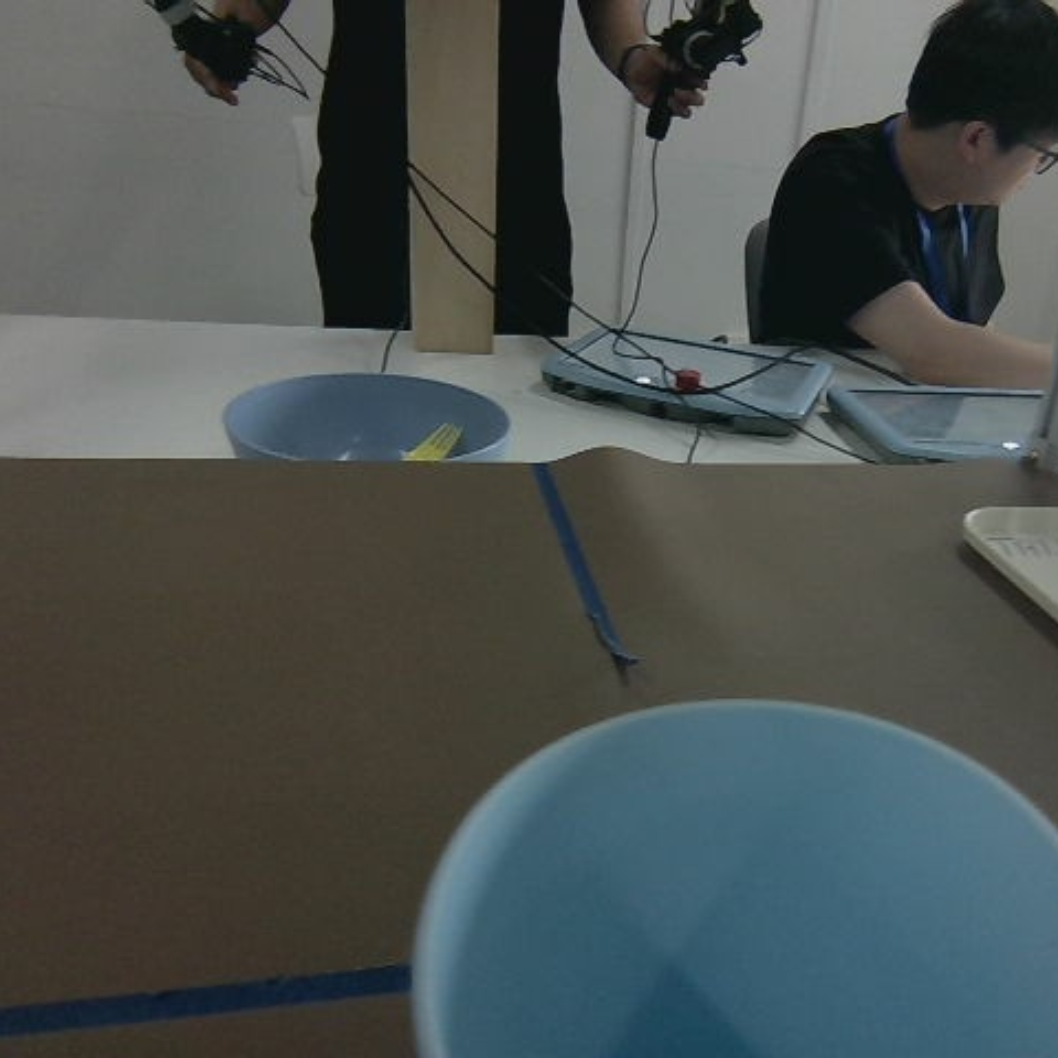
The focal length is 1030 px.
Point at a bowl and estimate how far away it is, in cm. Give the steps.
Location: (314, 417)
Opposite edges: (223, 416), (505, 416)
Size in pixels = 505 - 223 = 282 px
Real size ≈ 19.5 cm
Depth = focal length × real size / size in pixels = 1030 × 19.5 / 282 = 71.2 cm
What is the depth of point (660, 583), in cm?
53.9
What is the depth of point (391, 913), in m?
0.323
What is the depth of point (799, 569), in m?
0.570
